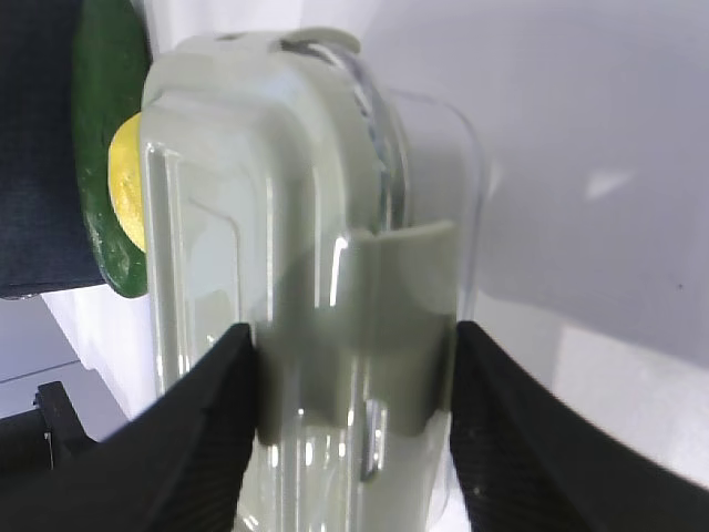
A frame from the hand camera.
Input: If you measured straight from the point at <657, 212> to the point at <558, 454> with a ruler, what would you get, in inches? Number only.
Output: 2.3
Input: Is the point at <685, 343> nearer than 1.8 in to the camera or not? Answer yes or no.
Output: No.
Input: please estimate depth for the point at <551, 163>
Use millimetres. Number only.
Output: 123
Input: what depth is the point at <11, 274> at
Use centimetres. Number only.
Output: 35.4
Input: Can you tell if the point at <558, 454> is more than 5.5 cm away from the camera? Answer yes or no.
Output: Yes.
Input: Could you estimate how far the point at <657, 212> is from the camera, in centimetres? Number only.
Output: 10.7
